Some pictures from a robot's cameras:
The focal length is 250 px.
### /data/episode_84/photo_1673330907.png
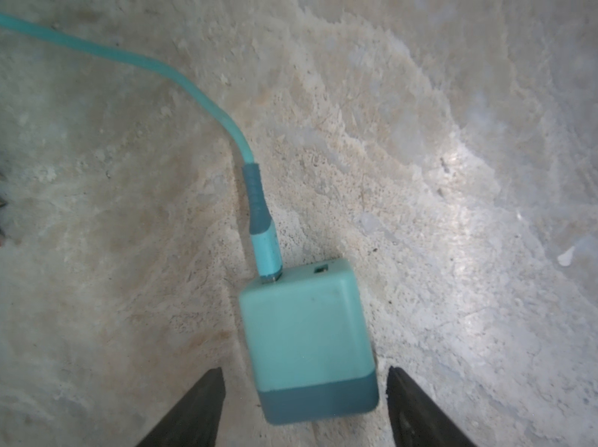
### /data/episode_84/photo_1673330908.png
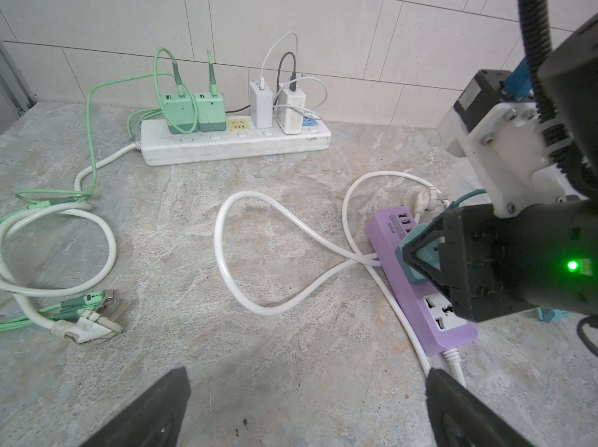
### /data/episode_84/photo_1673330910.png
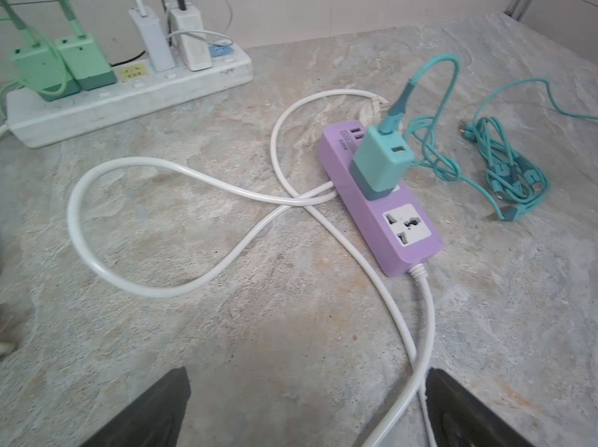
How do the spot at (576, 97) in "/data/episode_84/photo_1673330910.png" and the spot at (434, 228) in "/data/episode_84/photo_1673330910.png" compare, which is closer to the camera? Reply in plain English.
the spot at (434, 228) in "/data/episode_84/photo_1673330910.png"

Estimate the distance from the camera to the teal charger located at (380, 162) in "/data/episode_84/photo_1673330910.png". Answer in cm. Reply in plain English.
Roughly 19.8 centimetres.

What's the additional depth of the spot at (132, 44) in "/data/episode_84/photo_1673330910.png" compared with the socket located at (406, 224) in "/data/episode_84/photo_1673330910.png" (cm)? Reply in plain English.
That's about 23.1 centimetres.

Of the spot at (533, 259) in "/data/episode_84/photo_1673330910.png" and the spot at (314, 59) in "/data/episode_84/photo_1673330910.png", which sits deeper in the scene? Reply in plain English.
The spot at (314, 59) in "/data/episode_84/photo_1673330910.png" is further away.

